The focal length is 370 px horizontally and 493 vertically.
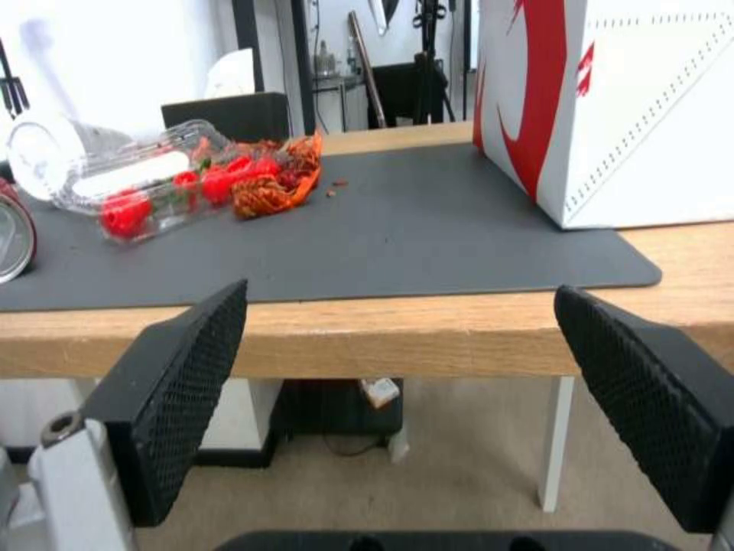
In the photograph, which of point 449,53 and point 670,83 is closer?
point 670,83

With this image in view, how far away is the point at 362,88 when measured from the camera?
272.6 centimetres

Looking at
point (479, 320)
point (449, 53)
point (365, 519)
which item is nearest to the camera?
point (479, 320)

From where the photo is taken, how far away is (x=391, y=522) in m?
1.016

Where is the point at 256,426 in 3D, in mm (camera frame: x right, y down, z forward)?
(-356, 358, 1178)

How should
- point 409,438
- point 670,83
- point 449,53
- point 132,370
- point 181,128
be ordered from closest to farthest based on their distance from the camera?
point 132,370 → point 670,83 → point 181,128 → point 409,438 → point 449,53

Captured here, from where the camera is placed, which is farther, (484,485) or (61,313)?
(484,485)

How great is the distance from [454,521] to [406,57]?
7.913ft

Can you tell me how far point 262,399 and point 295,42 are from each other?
93.4cm

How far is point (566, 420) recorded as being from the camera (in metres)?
0.896

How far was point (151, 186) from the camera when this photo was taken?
15.73 inches

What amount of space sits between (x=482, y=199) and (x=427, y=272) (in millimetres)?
131

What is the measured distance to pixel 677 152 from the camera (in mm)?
232

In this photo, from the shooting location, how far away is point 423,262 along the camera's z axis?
23.9cm

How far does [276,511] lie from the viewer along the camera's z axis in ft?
3.516

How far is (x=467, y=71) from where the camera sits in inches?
97.81

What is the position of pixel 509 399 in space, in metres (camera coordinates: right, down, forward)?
(0.511, 0.331, 1.325)

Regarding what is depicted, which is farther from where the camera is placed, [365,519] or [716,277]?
[365,519]

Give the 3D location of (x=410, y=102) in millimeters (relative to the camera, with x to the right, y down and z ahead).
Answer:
(306, -930, 2606)

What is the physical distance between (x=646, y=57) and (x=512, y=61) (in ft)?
0.344

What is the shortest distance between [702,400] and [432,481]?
112.9 cm

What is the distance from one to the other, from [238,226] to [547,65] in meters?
0.270

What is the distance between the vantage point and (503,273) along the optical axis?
21.5cm
